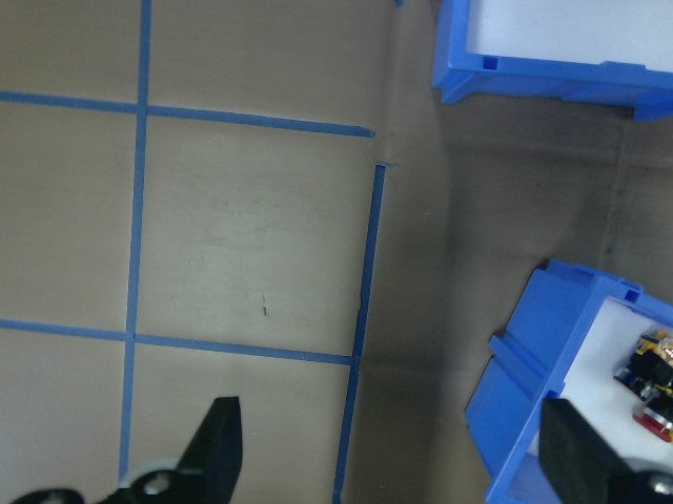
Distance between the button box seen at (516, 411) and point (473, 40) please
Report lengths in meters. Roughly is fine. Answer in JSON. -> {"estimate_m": 0.35}
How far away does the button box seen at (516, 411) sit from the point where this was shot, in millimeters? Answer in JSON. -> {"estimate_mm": 415}
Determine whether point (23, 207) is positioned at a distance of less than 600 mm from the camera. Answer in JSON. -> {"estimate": true}
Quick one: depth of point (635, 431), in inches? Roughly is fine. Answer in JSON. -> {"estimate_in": 20}
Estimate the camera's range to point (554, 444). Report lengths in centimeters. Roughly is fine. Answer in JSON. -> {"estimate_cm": 13}
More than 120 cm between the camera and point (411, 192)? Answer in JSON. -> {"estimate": false}
